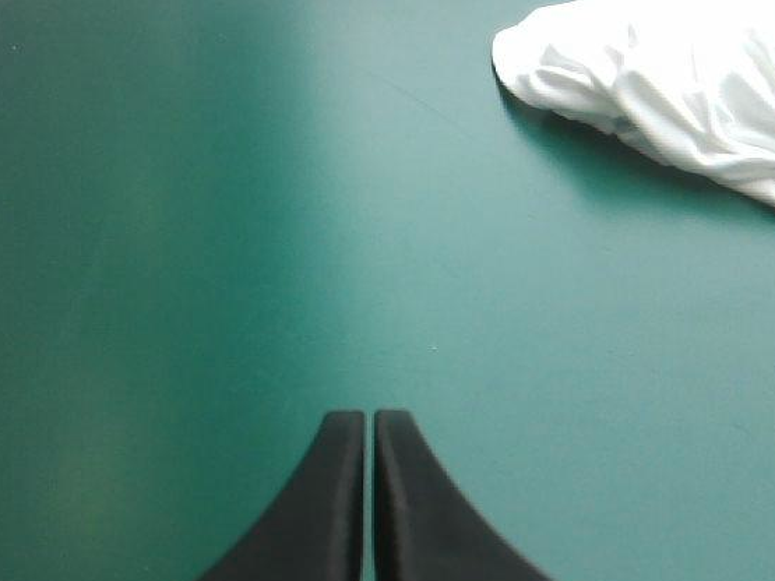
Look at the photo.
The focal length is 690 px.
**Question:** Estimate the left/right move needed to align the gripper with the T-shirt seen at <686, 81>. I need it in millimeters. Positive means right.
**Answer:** +194

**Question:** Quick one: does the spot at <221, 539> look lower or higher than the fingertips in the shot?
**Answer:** lower

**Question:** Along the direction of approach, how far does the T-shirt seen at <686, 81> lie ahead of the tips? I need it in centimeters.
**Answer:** 33.0

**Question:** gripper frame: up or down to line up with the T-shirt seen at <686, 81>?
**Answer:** up

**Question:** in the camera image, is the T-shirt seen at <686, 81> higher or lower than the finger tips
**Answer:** higher

